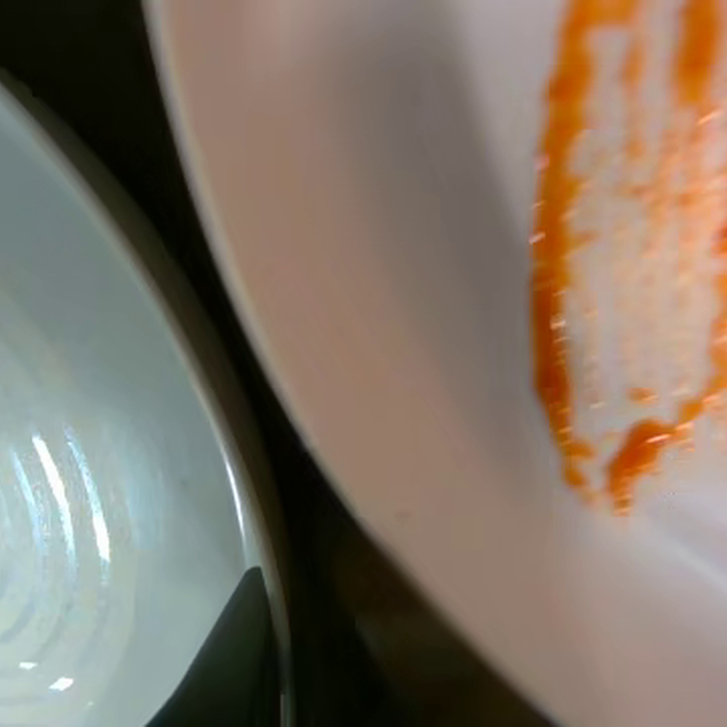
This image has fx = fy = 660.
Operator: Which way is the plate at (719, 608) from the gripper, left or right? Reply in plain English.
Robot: Right, that's it.
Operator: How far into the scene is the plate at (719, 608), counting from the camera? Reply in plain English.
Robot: The depth is 8.0 cm.
